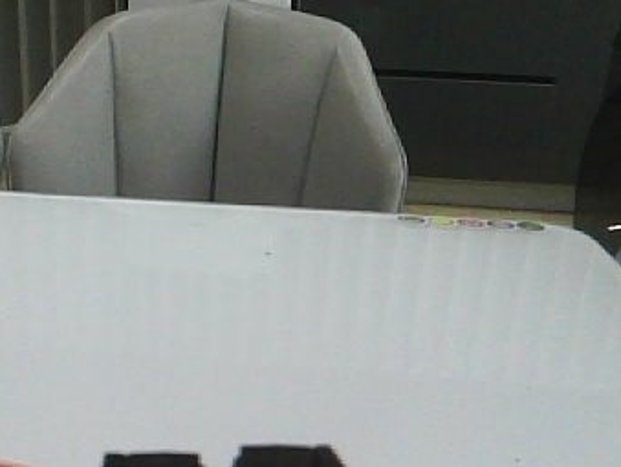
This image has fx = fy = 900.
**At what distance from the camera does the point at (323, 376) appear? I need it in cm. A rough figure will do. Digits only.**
58

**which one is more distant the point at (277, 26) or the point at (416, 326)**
point at (277, 26)

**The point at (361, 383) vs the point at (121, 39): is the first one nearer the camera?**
yes

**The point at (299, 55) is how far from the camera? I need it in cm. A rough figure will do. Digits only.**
117

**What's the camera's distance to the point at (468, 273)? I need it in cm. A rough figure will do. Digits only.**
78

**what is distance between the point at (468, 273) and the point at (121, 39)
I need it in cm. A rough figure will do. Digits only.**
61

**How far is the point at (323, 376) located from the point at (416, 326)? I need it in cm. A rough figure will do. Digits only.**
11

